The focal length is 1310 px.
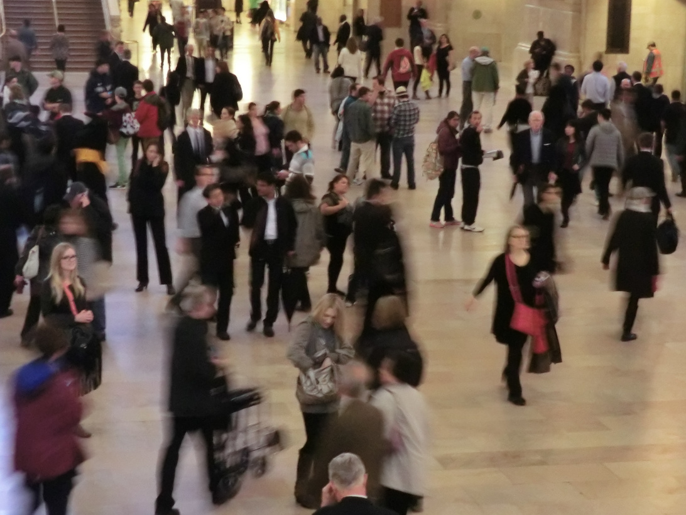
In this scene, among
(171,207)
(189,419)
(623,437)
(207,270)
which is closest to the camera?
(189,419)

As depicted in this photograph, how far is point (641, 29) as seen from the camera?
98.4 feet

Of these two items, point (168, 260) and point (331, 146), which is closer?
point (168, 260)

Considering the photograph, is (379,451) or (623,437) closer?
(379,451)

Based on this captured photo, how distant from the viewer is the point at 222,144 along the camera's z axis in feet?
48.9

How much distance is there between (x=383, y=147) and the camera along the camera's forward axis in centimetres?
1871

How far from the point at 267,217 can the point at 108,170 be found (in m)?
6.90

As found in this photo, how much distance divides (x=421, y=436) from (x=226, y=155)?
847cm

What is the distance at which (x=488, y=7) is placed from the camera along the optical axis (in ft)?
124

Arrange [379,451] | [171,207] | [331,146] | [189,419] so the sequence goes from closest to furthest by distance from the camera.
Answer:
[379,451], [189,419], [171,207], [331,146]

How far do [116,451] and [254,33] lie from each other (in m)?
37.5

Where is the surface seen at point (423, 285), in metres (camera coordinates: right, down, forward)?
(0.83, 0.29, 13.59)

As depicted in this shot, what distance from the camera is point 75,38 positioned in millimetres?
33087

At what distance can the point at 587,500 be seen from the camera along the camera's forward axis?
833 centimetres

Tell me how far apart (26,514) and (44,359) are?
95cm

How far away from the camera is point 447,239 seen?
1563cm

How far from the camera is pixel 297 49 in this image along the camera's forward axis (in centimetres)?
4006

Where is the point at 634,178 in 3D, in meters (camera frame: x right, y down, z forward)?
(3.33, -0.90, 14.94)

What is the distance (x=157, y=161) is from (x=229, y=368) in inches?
109

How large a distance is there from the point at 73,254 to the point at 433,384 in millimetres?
3177

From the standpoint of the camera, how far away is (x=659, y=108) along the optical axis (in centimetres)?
1977

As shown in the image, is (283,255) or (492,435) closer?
(492,435)

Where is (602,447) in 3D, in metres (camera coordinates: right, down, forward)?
(1.85, 1.35, 9.26)
